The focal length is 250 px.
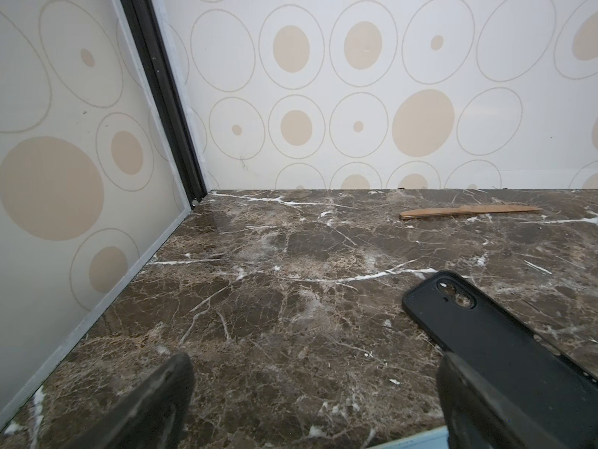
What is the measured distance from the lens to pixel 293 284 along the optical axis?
0.935ft

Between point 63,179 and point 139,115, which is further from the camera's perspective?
point 139,115

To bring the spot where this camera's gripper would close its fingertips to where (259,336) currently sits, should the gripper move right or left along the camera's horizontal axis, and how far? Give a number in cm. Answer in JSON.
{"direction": "left", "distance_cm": 4.1}

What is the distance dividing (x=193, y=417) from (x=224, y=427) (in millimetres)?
26

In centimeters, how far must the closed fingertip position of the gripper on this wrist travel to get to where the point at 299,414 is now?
11.9

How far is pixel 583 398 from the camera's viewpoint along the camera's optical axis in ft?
0.552

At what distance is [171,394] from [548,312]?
0.316 m

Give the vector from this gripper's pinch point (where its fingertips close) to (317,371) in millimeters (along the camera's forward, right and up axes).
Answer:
(112, 11, -62)

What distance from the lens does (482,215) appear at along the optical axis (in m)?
0.360

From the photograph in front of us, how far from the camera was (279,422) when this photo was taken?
18.1 cm

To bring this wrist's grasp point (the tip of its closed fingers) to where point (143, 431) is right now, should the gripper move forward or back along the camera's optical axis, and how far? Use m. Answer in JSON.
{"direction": "back", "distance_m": 0.022}

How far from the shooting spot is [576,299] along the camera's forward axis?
9.25 inches

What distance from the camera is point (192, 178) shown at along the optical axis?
1.647ft

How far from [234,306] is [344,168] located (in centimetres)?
32.0

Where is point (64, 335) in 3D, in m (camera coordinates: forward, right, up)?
(0.296, -0.259, -0.115)

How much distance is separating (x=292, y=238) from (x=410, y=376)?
0.209 meters

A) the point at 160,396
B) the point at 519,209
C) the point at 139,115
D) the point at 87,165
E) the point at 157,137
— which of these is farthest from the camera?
the point at 157,137

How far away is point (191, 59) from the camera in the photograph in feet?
1.389

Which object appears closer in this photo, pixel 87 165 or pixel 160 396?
pixel 160 396

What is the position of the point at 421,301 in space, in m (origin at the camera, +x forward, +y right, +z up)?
(0.246, 0.124, -0.072)

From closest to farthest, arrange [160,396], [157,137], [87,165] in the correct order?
[160,396] → [87,165] → [157,137]

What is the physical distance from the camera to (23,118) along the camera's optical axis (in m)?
0.265

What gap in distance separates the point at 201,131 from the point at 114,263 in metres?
0.256

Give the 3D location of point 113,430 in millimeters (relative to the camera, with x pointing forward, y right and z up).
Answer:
(64, -45, -47)

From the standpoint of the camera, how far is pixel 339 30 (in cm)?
37.7

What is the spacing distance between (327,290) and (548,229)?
32.0cm
